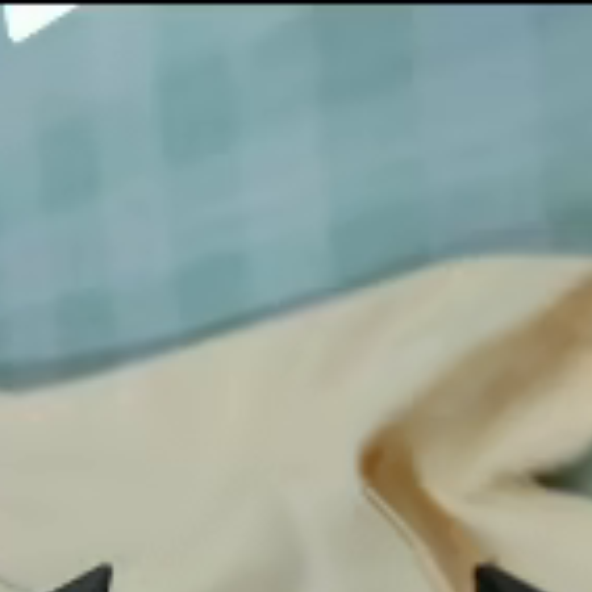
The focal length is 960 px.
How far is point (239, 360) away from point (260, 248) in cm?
4.4

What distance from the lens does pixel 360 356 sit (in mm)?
335

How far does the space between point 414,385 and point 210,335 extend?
101mm

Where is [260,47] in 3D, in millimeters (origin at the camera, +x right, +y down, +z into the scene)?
(-13, -90, 361)

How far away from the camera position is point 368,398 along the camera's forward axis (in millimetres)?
330

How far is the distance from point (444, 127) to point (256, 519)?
163 millimetres

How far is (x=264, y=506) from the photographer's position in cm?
36.4

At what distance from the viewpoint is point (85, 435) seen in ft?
1.40

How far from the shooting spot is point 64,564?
0.44 metres

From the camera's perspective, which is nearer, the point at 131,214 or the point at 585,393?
the point at 585,393

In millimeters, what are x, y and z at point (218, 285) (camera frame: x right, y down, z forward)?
(-30, -4, 378)

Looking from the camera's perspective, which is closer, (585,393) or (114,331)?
(585,393)

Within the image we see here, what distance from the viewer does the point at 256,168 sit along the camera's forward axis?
1.195 feet

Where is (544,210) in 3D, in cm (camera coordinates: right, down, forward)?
(7.4, -2.5, 29.3)

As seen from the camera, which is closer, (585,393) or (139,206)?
(585,393)

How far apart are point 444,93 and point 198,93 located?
0.11 metres

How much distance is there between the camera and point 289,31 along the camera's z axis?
1.156ft

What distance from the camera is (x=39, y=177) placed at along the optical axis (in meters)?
0.45

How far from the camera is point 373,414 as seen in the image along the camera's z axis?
12.95 inches

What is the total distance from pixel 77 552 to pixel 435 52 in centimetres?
27.2

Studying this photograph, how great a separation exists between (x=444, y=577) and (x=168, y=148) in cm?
20.0
